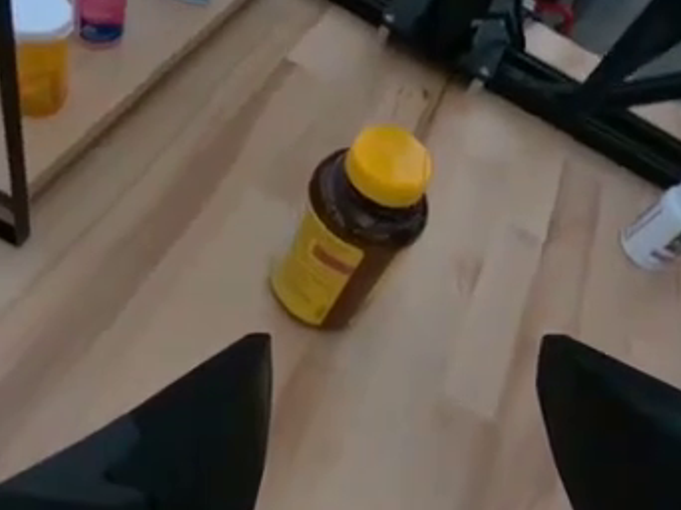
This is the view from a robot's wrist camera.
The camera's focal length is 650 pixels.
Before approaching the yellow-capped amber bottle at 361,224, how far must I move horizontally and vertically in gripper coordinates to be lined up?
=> Left by 0.01 m / down by 0.05 m.
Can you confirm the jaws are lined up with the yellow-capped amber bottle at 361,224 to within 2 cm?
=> no
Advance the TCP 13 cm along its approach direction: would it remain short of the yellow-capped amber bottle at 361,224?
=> yes
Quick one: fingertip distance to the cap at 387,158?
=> Roughly 0.24 m.
